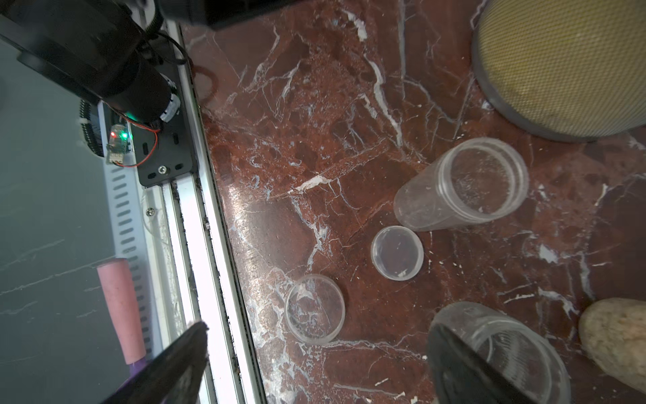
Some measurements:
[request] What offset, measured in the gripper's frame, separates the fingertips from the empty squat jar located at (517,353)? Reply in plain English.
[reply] 18.6 centimeters to the right, 12.1 centimeters down and 6.9 centimeters forward in the gripper frame.
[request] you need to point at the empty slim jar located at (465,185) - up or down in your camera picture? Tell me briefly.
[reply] Up, in its own frame.
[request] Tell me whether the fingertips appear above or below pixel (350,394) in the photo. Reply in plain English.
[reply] The fingertips appear above pixel (350,394) in the photo.
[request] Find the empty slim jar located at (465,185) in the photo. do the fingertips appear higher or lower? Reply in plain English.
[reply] In the photo, the fingertips appear lower than the empty slim jar located at (465,185).
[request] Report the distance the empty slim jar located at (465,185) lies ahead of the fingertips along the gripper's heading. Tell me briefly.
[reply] Still 8.3 centimeters.
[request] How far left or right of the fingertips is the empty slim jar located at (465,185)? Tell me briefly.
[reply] 10.2 centimeters to the right or so.
